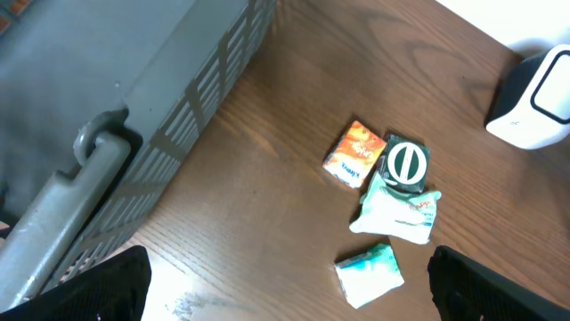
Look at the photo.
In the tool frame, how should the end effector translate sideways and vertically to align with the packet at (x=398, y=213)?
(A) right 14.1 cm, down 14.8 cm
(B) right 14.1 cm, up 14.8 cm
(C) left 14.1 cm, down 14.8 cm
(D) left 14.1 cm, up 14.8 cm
(A)
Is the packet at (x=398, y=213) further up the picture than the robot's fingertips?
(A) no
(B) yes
(B)
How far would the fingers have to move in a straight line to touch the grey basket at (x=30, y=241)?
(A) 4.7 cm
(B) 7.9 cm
(B)
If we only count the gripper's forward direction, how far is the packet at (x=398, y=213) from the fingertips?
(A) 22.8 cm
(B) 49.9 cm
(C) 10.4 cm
(A)
